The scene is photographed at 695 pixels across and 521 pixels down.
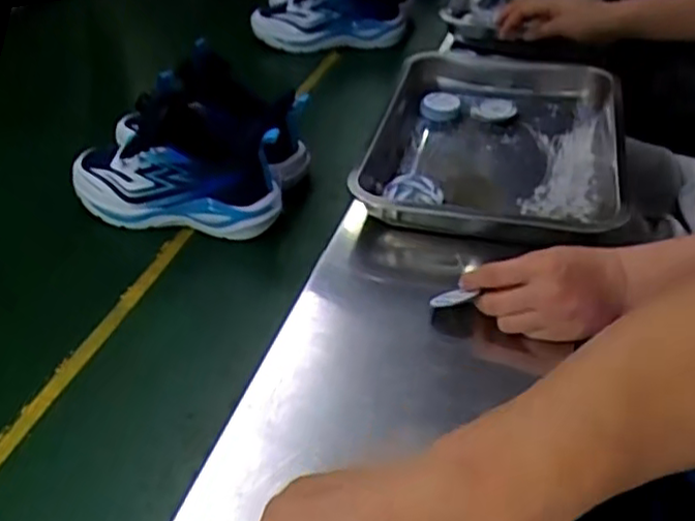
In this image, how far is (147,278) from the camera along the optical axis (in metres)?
0.692

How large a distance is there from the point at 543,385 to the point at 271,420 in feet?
0.841

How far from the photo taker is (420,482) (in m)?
0.279

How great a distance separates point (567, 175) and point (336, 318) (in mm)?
306

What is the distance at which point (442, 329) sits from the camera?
58.0 centimetres

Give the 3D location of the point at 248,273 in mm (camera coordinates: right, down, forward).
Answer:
(-101, 13, 712)

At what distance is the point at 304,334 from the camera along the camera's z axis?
571 millimetres

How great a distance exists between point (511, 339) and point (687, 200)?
318 millimetres

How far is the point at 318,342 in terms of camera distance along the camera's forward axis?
567mm

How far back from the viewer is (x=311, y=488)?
0.295 metres

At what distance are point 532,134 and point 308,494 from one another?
0.631 meters

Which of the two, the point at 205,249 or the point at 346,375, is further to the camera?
the point at 205,249

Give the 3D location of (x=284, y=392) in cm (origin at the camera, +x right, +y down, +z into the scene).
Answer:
(-4.7, 10.0, 52.5)

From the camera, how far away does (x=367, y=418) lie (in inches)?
19.80

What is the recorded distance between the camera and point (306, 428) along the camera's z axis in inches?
19.46

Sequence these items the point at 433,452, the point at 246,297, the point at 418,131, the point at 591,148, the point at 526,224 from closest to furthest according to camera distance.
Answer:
the point at 433,452 < the point at 526,224 < the point at 246,297 < the point at 591,148 < the point at 418,131

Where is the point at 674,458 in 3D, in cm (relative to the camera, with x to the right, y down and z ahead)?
(13.8, 8.4, 29.3)

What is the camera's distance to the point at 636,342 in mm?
312

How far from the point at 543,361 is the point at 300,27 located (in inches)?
29.70

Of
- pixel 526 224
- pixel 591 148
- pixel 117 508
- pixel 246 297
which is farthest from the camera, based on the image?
pixel 591 148

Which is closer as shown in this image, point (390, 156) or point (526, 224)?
point (526, 224)

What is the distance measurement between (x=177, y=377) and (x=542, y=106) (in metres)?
0.551

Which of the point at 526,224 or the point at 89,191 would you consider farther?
the point at 89,191
